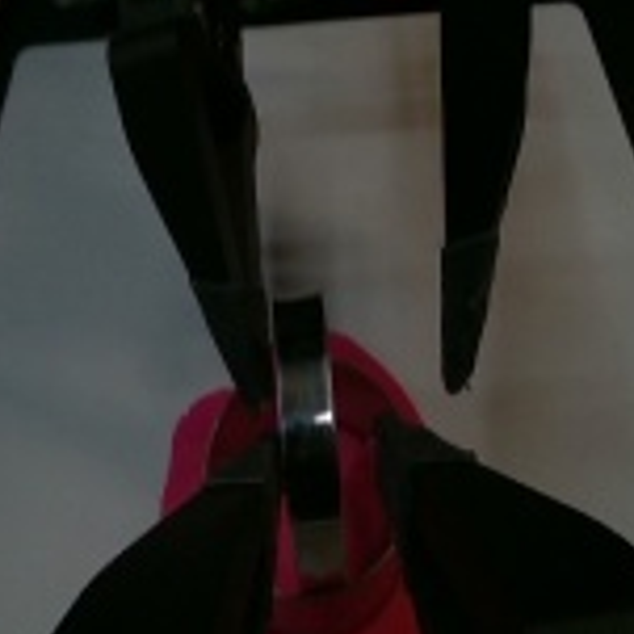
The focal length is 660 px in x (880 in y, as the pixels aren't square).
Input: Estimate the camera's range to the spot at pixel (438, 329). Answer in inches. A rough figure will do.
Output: 9 in.
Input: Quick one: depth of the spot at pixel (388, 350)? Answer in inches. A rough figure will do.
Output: 9 in.
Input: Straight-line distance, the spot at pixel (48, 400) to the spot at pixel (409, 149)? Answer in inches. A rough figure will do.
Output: 6 in.
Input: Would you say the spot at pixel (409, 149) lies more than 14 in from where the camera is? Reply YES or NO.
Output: NO.
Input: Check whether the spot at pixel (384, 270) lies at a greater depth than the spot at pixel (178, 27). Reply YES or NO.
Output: YES.
